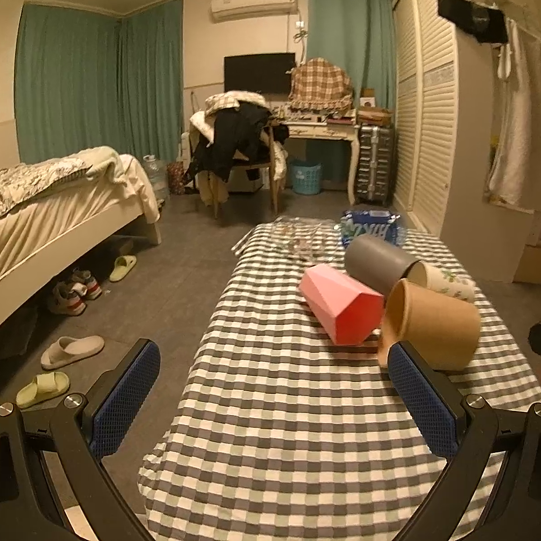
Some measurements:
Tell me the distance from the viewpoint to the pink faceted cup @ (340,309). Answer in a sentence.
Seen from the camera, the pink faceted cup @ (340,309) lies at a depth of 26.2 centimeters.
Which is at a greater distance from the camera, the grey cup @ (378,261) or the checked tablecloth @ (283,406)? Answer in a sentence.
Depth comparison of the grey cup @ (378,261) and the checked tablecloth: the farther is the grey cup.
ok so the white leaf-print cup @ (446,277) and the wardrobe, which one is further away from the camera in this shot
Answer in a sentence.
Given the white leaf-print cup @ (446,277) and the wardrobe, the farther one from the lens is the wardrobe.
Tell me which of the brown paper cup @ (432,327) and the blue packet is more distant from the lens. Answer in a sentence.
Of the brown paper cup @ (432,327) and the blue packet, the more remote from the camera is the blue packet.
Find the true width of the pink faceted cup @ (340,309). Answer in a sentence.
The physical width of the pink faceted cup @ (340,309) comes out to 6.2 centimeters.
